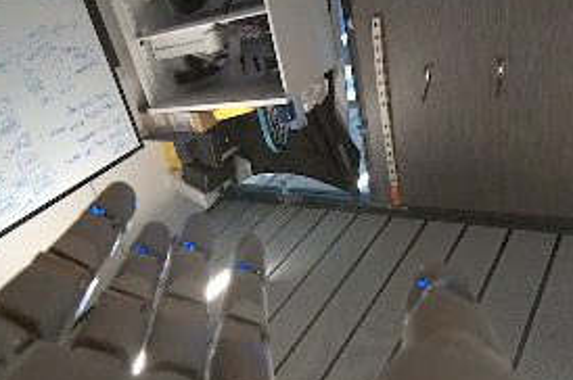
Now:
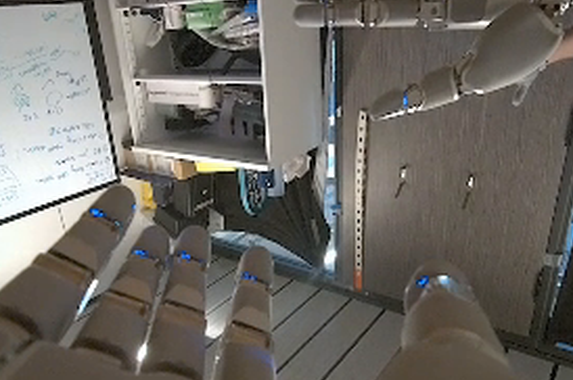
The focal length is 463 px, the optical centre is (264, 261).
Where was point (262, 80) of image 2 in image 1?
[265, 6]
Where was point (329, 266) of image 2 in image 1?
[363, 189]
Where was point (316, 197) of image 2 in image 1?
[340, 121]
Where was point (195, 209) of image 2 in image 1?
[221, 160]
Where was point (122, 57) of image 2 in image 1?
[121, 19]
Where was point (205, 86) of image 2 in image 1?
[209, 29]
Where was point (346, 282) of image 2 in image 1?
[383, 202]
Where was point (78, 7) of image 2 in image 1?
out of view
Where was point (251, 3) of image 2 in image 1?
out of view
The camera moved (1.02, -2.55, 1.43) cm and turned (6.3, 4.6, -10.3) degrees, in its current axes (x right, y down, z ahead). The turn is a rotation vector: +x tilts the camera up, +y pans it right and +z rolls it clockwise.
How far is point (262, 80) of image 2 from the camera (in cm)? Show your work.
In image 1: (265, 6)
Lens distortion: small, but non-square pixels can throw off triangulation
Depth ≈ 188.9 cm
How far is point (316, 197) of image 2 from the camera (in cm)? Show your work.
In image 1: (340, 121)
Lens distortion: small, but non-square pixels can throw off triangulation
Depth ≈ 235.7 cm
